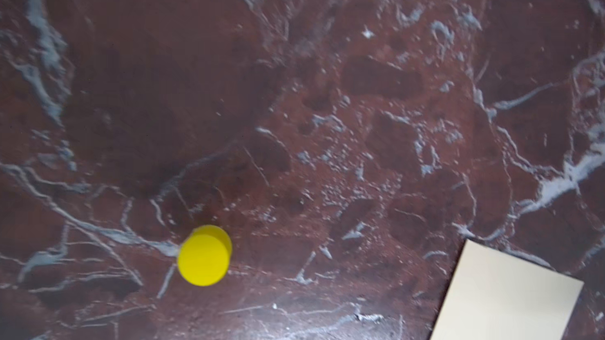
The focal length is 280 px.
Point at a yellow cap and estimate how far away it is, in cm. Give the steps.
Pixel: (206, 250)
Edge pixels: (180, 249), (229, 261)
Apparent size = √((229 - 180)² + (261 - 249)²) = 50 px
Physical size ≈ 2.4 cm
Distance from the camera = focal length · physical size / apparent size = 280 · 2.4 / 50 = 13.4 cm
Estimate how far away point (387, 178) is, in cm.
17.5
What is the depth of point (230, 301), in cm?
16.7
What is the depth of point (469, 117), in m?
0.180
